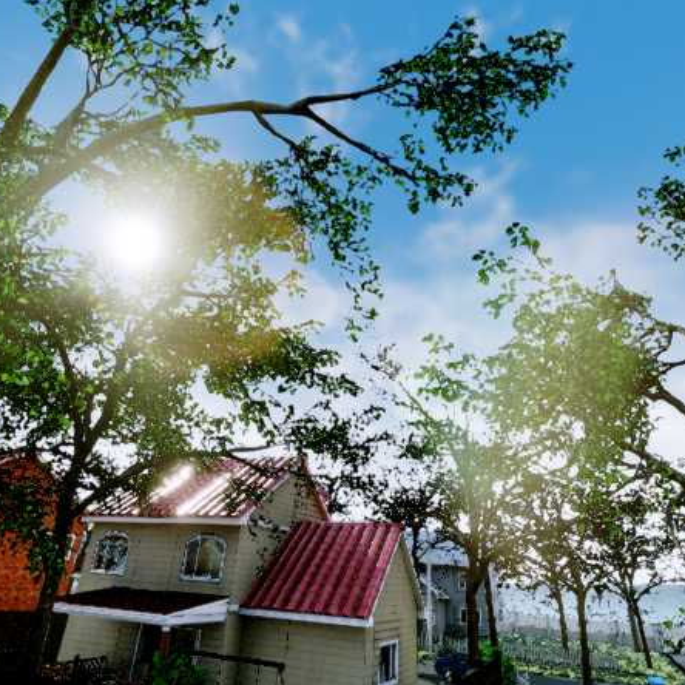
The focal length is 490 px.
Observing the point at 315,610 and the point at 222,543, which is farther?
the point at 222,543

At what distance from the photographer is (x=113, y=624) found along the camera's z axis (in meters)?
20.5

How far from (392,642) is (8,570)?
21.2 meters

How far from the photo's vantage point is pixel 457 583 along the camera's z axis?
4926 centimetres

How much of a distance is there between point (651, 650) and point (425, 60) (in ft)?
194

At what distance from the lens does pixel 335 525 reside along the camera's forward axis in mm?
22259

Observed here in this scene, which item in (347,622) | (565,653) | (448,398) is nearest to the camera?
(448,398)

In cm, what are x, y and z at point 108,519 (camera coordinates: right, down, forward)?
(-1022, 767, 2220)

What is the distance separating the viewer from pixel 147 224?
16.6 metres

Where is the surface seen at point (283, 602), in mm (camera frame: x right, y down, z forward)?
(-2173, 9517, 18718)

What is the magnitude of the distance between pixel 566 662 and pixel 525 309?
131ft

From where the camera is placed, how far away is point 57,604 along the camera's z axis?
59.1 ft

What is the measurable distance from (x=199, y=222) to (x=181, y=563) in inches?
614

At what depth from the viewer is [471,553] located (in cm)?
2140

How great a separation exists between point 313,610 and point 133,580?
26.8ft

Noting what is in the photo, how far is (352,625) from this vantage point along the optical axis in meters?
17.2

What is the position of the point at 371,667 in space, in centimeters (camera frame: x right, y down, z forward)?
(99, 1104, 1743)

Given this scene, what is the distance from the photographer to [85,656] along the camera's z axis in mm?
20414

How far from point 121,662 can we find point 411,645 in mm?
11335

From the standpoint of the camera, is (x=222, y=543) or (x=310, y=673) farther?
(x=222, y=543)

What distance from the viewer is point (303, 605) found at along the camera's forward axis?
18.2 meters

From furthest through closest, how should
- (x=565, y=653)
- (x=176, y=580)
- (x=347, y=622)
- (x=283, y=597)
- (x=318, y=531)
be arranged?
(x=565, y=653)
(x=318, y=531)
(x=176, y=580)
(x=283, y=597)
(x=347, y=622)

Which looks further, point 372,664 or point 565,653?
point 565,653
